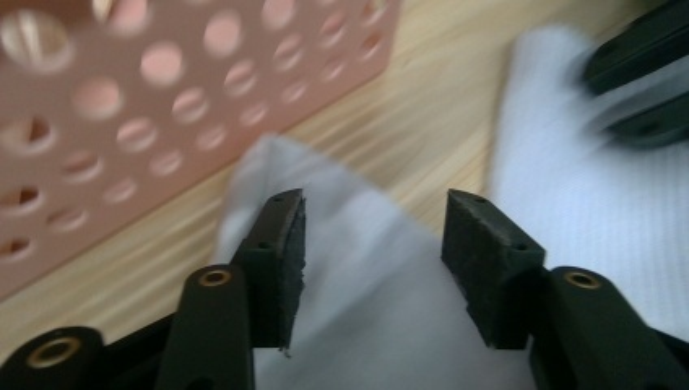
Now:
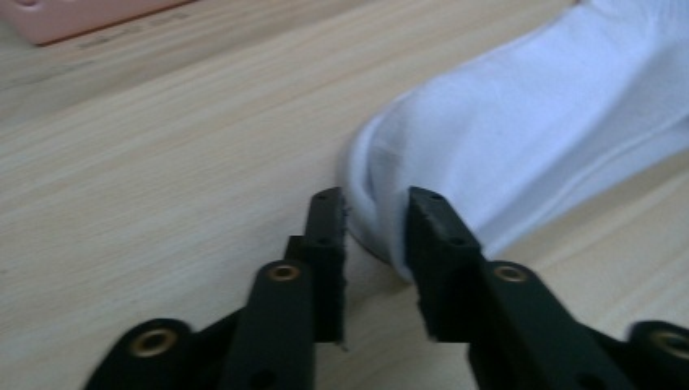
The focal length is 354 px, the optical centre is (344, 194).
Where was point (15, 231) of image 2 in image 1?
out of view
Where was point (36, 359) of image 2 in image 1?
out of view
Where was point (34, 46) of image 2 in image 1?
out of view
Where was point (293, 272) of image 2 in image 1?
on the gripper
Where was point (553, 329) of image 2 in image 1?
on the gripper
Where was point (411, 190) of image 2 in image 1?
on the gripper
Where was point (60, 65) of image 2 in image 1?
out of view
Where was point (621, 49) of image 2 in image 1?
out of view
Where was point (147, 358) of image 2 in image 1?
on the gripper
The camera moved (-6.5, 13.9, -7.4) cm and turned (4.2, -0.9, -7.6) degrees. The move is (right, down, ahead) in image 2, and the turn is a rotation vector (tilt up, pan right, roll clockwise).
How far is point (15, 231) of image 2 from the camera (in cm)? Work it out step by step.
Same point in image 1: out of view, so can't triangulate
Estimated depth ≈ 12.7 cm
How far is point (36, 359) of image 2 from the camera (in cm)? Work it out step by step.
Same point in image 1: out of view, so can't triangulate
Estimated depth ≈ 11.0 cm
